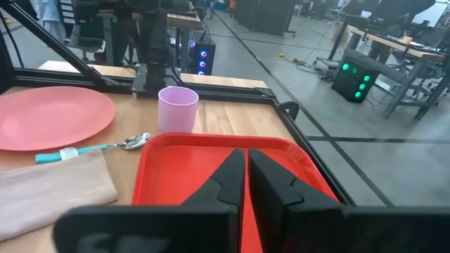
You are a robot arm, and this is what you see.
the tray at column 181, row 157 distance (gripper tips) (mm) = 370
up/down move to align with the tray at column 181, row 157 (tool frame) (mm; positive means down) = 168
